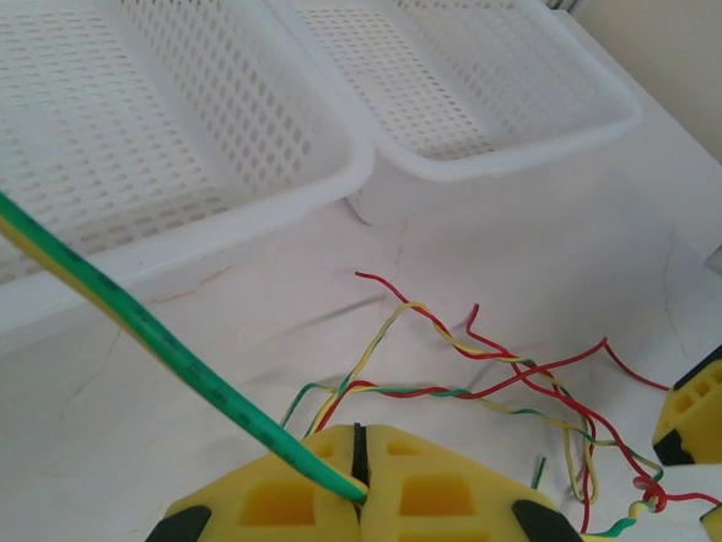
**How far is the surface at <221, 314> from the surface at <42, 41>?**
253 millimeters.

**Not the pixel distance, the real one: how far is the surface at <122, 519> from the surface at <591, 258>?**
397 millimeters.

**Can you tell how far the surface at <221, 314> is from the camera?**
288 millimeters.

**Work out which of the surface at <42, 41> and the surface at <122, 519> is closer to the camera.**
The surface at <122, 519>.

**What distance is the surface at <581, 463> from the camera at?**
313 millimeters.

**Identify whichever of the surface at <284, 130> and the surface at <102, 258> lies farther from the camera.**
The surface at <284, 130>.

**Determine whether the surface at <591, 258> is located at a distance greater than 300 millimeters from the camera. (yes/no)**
Yes.

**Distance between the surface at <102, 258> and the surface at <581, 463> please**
304 millimeters.

